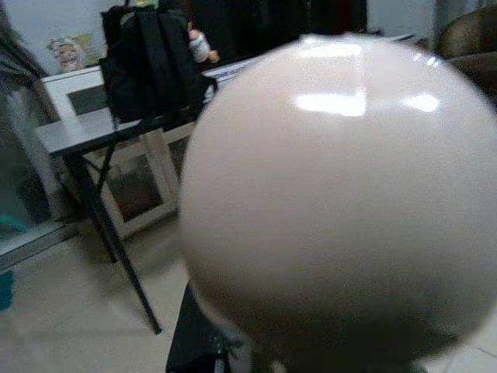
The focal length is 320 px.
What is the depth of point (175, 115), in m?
0.83
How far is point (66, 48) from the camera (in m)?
1.41
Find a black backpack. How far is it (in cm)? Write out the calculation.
Position in the image: (152, 77)
Edge pixels: (99, 63), (196, 63)
Size in the image = 196 - 99 = 97 px
Real size ~ 24.6 cm
Distance from the camera = focal length * real size / size in the image = 320 * 24.6 / 97 = 81.2 cm
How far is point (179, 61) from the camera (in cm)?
75.5
